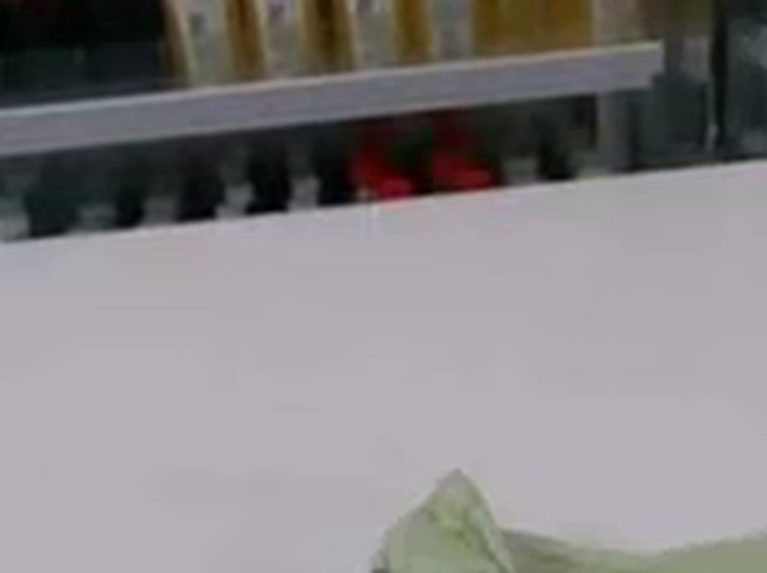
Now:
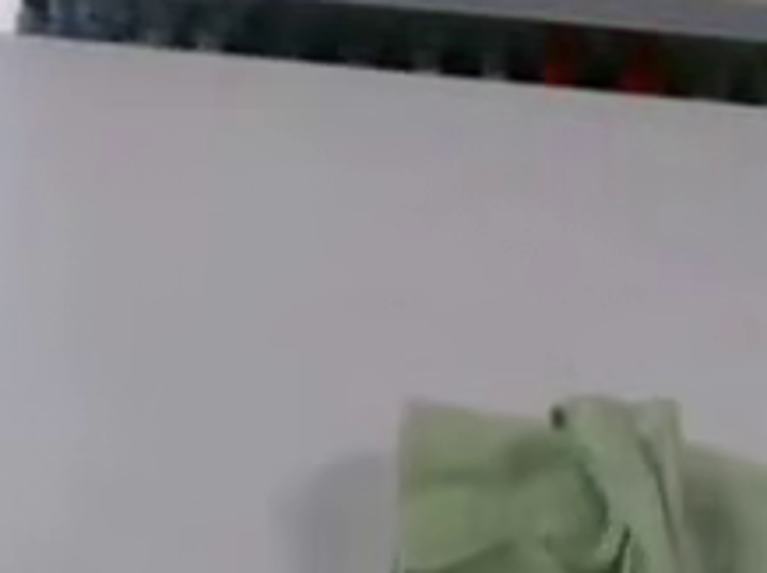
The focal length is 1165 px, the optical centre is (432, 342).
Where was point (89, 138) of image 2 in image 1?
out of view
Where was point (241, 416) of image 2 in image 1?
out of view
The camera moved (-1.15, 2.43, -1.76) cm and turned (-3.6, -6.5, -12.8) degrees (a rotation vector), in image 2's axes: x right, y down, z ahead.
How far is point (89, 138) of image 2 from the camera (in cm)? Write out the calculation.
Match in image 1: out of view, so can't triangulate
Estimated depth: about 45.1 cm
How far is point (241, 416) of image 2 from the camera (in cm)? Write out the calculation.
Match in image 1: out of view, so can't triangulate
Estimated depth: about 30.3 cm
